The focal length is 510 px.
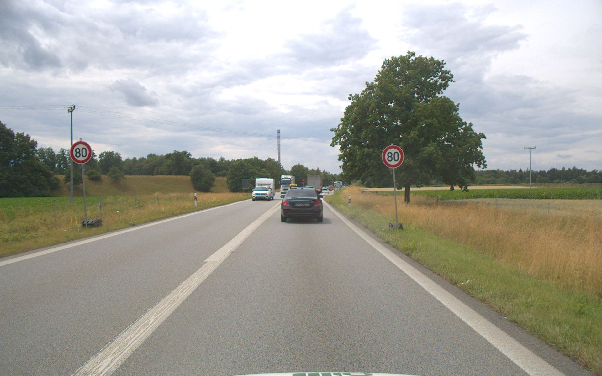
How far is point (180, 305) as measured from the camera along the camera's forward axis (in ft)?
21.3

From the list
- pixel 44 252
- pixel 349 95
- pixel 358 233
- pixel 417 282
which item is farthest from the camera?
pixel 349 95

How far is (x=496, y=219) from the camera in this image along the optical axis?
22.1 meters

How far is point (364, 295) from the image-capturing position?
722 centimetres

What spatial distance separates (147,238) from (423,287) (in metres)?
9.54

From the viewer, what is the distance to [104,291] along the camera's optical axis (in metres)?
7.44

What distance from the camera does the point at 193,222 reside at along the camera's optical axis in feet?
70.8

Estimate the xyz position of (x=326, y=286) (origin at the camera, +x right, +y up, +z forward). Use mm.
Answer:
(313, -1491, 7784)

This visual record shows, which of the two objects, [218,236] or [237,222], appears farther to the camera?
[237,222]

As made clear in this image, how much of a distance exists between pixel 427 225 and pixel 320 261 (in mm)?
12342

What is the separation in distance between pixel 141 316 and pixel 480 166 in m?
37.1

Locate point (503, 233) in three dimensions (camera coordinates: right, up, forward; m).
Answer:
(6.24, -1.46, 16.02)

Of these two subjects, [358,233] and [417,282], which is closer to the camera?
[417,282]

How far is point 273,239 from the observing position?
48.3 ft

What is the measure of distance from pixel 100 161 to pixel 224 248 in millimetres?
7096

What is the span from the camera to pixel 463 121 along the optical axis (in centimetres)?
4133

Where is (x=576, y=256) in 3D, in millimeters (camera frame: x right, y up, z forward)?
(5302, -1336, 9913)

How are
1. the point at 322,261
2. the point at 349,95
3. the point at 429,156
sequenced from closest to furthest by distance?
the point at 322,261
the point at 429,156
the point at 349,95

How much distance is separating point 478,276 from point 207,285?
4392 millimetres

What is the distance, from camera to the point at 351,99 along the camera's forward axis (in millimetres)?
41190

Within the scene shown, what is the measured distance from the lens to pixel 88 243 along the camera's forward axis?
44.2 ft

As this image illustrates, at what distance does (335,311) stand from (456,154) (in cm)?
3313

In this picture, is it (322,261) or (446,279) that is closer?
(446,279)
